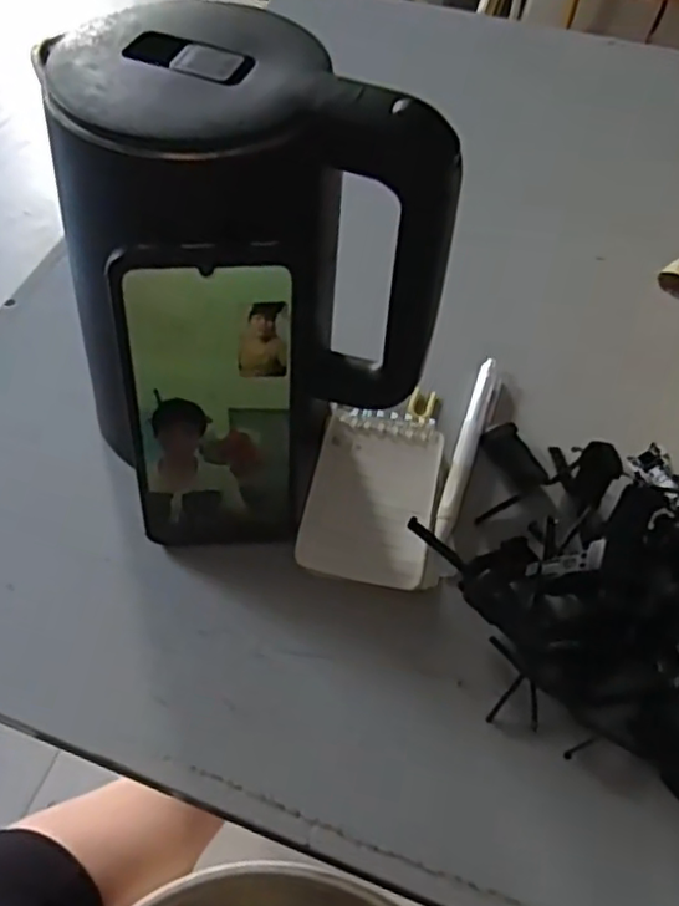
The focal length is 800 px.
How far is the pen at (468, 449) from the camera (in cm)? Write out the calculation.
Opposite edges: (495, 360), (440, 538)
True size parallel to the image plane ≈ 10.9 cm
Size in pixels = √((495 - 440)² + (538 - 360)²) = 186 px
Depth = focal length × true size / size in pixels = 800 × 10.9 / 186 = 46.9 cm
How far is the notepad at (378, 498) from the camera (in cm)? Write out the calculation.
Opposite edges: (392, 410), (359, 582)
True size parallel to the image plane ≈ 9.8 cm
Size in pixels = √((392 - 359)² + (582 - 410)²) = 175 px
Depth = focal length × true size / size in pixels = 800 × 9.8 / 175 = 44.8 cm
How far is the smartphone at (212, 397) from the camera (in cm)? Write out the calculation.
Opposite edges: (197, 247), (200, 544)
True size parallel to the image plane ≈ 14.1 cm
Size in pixels = √((200 - 197)² + (544 - 247)²) = 297 px
Depth = focal length × true size / size in pixels = 800 × 14.1 / 297 = 38.0 cm
